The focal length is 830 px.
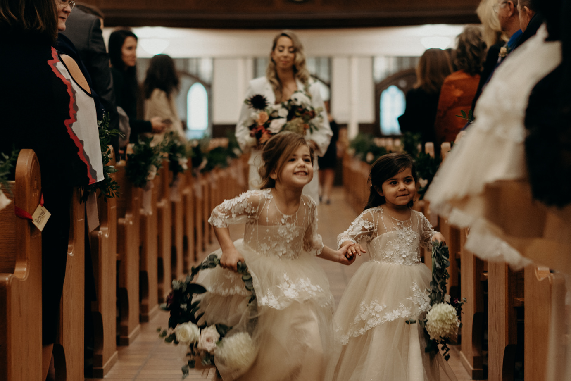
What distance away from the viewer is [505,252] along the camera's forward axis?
239 centimetres

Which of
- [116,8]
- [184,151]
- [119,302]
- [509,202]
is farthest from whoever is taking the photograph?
[116,8]

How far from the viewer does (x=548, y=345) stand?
2.80 m

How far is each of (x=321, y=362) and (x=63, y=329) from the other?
1.18 m

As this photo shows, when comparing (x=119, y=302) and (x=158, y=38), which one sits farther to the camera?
(x=158, y=38)

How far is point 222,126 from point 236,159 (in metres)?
9.37

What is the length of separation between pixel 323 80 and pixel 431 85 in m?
16.6

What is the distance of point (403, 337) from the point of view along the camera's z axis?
3.80 meters

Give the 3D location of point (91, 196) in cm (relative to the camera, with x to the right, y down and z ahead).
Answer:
(-95, 3, 407)

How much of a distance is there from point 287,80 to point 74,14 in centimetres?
186

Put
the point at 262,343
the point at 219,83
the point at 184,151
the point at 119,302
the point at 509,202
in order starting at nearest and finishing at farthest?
the point at 509,202 < the point at 262,343 < the point at 119,302 < the point at 184,151 < the point at 219,83

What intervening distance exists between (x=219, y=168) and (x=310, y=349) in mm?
7925

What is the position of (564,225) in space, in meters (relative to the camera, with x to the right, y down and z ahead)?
(0.73, 0.09, 2.16)

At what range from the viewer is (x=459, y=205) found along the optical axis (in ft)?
6.91

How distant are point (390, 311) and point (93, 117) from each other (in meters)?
1.60

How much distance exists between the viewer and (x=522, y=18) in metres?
3.71

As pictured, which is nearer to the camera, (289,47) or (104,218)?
(104,218)

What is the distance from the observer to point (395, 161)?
3.88 m

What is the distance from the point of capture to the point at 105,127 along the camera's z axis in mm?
4101

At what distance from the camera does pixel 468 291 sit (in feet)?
14.9

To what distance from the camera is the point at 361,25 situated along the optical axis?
17332 millimetres

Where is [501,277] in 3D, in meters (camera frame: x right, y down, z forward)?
(0.95, 0.38, 3.63)

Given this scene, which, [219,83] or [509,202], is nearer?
[509,202]
